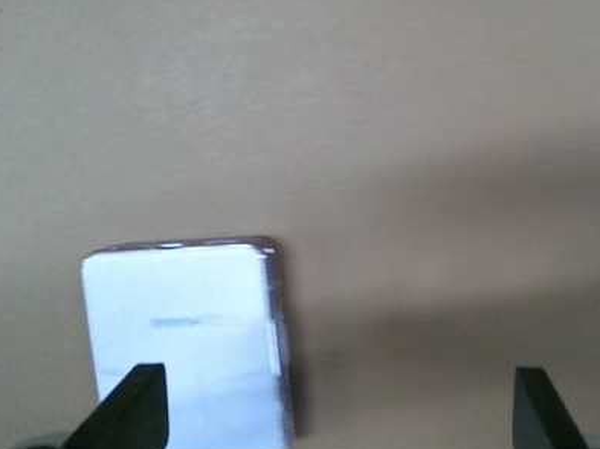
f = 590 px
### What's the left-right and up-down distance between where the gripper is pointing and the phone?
Move 64 mm left and 0 mm up.

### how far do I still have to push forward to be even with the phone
Estimated 60 mm.

